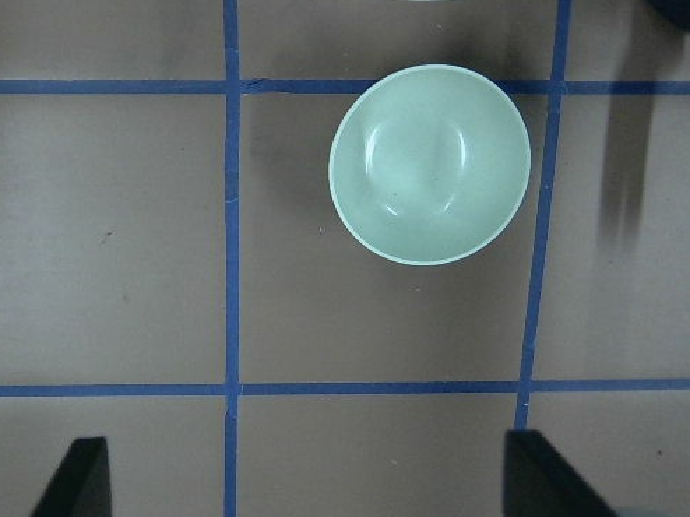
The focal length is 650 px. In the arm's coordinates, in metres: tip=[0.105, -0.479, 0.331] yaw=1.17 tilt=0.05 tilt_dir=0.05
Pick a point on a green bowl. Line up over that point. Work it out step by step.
Green bowl: pixel (429, 158)
Where the gripper would land: (261, 222)
Gap right in the picture ≈ 0.124 m
Gap up in the picture ≈ 0.046 m
Picture right, in the arm's axes = (cos(yaw), sin(yaw)) = (cos(1.17), sin(1.17)) = (0.390, 0.921)
Picture up, in the arm's axes = (-sin(yaw), cos(yaw)) = (-0.921, 0.390)
Move = gap right × picture right + gap up × picture up = 0.124 × (0.390, 0.921) + 0.046 × (-0.921, 0.390) = (0.006, 0.132) m
Goal = tip + move = (0.105, -0.479) + (0.006, 0.132) = (0.111, -0.347) m
Distance to move = √(0.006² + 0.132²) = 0.132 m
Lined up before moving (within 0.02 m)? 0.132 ≥ 0.02, so no
